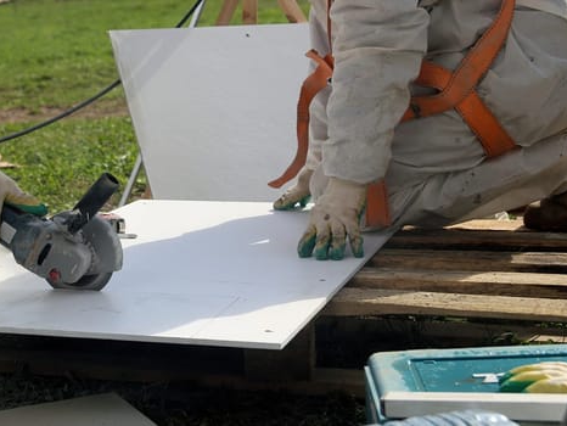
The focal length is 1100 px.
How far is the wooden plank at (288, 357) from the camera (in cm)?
246.5
